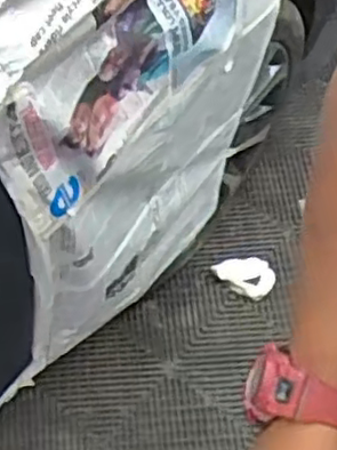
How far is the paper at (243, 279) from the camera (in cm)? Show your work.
Edge pixels: (211, 266), (271, 290)
Real size: about 13.6 cm
Apparent size = sqrt((271 - 211)^2 + (290 - 266)^2) = 65 px
Focal length: about 760 px
Distance from the camera = focal length * real size / apparent size = 760 * 13.6 / 65 = 159.0 cm
